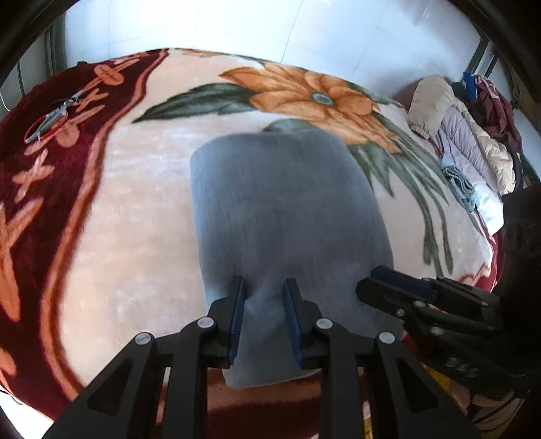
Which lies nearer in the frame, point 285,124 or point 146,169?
point 146,169

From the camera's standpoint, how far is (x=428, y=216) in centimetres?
26.2

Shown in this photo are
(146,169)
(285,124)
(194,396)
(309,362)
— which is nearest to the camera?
(194,396)

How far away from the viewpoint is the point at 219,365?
66 millimetres

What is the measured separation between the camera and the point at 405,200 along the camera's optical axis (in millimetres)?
261

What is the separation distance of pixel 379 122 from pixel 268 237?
58.8 cm

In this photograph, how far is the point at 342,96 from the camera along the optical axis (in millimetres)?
484

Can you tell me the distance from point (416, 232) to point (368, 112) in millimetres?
449

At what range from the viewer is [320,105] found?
42.4 cm

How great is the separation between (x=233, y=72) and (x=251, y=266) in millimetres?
501

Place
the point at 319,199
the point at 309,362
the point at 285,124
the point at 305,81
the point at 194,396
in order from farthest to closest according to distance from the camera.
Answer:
the point at 305,81 → the point at 285,124 → the point at 319,199 → the point at 309,362 → the point at 194,396

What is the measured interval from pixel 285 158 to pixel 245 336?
0.471 feet

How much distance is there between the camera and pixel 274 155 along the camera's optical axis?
6.70 inches

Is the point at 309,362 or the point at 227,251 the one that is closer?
the point at 309,362

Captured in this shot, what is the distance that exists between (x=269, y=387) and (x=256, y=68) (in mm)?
634

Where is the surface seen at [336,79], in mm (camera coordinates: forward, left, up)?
(524, -252, 509)

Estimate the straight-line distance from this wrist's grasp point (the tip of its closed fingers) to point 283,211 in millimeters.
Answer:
55

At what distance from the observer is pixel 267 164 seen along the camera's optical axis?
16.5cm

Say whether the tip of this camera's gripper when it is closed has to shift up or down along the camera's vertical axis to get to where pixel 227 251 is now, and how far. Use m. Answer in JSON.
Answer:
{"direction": "up", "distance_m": 0.021}

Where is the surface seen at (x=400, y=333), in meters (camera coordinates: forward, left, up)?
(0.138, -0.124, -0.092)

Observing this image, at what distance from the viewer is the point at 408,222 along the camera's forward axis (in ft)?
0.793

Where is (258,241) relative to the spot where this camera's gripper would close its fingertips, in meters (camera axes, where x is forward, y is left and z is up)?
(0.008, 0.002, 0.027)

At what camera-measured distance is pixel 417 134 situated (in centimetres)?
54.7

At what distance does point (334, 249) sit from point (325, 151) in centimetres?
10.1

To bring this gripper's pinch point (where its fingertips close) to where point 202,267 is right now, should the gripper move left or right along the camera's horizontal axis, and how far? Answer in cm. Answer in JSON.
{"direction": "left", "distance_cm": 4.1}

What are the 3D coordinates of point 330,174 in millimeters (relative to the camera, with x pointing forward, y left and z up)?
(181, -64, 53)

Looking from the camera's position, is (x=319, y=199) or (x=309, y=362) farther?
(x=319, y=199)
